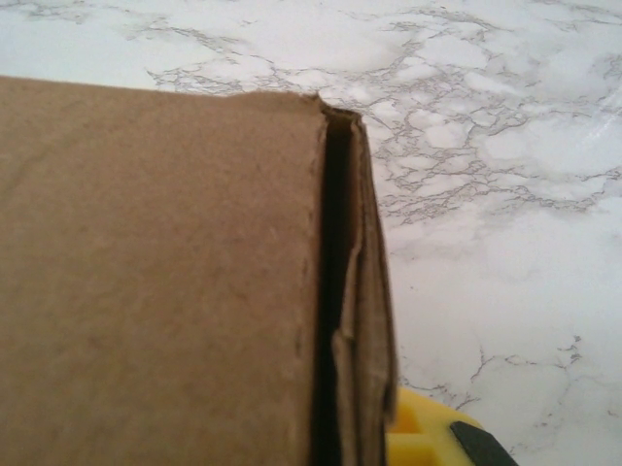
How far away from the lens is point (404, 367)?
188 mm

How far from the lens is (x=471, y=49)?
321 mm

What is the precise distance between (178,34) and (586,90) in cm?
33.2

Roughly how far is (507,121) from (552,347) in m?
0.165

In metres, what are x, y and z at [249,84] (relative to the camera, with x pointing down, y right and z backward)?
(-0.113, -0.046, -0.284)

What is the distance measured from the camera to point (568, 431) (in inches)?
6.95

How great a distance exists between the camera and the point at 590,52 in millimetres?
328

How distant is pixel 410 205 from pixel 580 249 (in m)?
0.104

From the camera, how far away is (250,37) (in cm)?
31.3

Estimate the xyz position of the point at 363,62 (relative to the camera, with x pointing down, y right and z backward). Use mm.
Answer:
(-139, 42, -304)

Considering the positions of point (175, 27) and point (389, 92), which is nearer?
point (389, 92)

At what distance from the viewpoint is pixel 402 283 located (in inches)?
8.27

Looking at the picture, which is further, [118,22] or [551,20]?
[551,20]

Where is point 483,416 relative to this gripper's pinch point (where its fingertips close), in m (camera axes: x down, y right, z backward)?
(0.049, 0.081, -0.085)

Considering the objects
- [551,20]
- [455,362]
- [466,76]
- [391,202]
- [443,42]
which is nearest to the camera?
[455,362]

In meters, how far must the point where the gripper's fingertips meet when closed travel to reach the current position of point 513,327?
0.152

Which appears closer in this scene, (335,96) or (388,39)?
(335,96)

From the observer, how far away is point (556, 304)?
20.8 cm

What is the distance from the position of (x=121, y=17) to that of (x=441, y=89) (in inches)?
10.63

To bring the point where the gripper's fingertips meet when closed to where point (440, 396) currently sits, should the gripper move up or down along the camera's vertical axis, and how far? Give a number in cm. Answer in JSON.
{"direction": "down", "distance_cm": 4.1}

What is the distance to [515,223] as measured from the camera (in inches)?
9.21

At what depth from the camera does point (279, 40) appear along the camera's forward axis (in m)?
0.313

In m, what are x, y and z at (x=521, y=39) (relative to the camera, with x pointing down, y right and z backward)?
(-0.173, 0.185, -0.332)

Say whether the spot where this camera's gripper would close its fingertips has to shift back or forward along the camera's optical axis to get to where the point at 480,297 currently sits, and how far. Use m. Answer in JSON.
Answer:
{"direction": "forward", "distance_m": 0.115}

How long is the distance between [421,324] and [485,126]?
0.162 m

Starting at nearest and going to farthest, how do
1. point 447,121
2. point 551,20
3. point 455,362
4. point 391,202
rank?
point 455,362 < point 391,202 < point 447,121 < point 551,20

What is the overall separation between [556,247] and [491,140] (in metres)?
0.087
